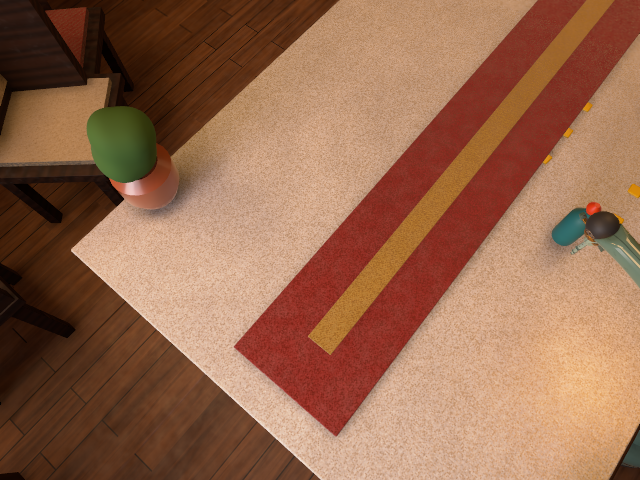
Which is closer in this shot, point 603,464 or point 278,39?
point 603,464

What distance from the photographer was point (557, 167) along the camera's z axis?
1.531 metres

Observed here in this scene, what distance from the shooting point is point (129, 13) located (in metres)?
2.858

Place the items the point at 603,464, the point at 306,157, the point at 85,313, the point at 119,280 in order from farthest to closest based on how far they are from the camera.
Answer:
the point at 85,313 → the point at 306,157 → the point at 119,280 → the point at 603,464

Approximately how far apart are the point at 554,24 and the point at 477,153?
634mm

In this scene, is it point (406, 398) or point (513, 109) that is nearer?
point (406, 398)

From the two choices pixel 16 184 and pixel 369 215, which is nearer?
pixel 369 215

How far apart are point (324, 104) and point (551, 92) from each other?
0.759 meters

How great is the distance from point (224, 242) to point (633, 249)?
1.039 meters

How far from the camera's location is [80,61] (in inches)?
81.69

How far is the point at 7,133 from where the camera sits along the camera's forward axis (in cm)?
193.7

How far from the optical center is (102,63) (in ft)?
8.920

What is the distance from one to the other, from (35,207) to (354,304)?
1.637m

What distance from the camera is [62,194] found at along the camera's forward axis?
94.78 inches

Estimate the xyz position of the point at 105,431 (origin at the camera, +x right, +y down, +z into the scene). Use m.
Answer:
(-0.874, 0.781, 1.986)

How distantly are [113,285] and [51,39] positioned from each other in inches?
40.32

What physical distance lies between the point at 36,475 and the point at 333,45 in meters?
2.012

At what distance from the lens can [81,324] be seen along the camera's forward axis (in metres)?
2.157

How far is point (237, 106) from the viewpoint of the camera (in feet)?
5.386

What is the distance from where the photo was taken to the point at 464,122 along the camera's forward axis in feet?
5.206

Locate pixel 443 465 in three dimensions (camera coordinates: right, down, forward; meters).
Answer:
(0.308, 0.562, 1.215)

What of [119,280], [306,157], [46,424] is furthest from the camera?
[46,424]

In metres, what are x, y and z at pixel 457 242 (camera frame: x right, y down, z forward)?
(0.403, 0.007, 1.428)
